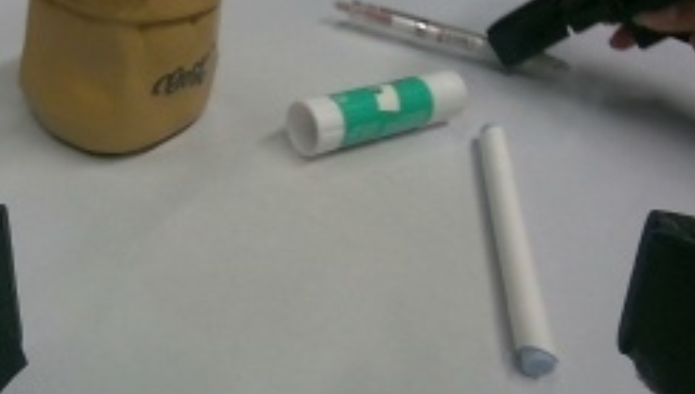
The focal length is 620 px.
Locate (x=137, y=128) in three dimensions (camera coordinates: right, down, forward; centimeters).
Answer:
(-8.4, -2.7, 23.8)

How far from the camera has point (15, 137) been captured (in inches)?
9.40

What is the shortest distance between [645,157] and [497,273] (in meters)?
0.158

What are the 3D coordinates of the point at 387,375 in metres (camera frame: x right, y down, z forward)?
(0.012, 0.058, 0.202)

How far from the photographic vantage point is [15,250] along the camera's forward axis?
0.645ft

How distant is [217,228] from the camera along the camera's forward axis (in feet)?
0.758

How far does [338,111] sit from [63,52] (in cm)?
11.7

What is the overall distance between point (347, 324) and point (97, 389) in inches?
3.35

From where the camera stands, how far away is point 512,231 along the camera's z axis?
0.857 feet

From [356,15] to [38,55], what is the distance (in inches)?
8.67

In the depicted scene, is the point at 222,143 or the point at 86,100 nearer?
the point at 86,100

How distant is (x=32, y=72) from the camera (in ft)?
0.754

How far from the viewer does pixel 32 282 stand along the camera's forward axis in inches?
7.44

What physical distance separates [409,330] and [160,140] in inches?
5.05

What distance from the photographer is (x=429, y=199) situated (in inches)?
11.06

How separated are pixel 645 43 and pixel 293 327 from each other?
0.291m

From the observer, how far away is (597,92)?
41.6cm

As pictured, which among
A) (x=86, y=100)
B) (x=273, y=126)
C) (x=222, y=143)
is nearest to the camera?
(x=86, y=100)

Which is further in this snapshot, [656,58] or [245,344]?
[656,58]

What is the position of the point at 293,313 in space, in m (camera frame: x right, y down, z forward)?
(-0.019, 0.040, 0.211)

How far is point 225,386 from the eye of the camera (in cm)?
18.2

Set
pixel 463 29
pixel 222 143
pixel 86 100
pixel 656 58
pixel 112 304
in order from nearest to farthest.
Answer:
pixel 112 304 < pixel 86 100 < pixel 222 143 < pixel 463 29 < pixel 656 58

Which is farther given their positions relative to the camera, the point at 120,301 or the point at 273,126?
the point at 273,126
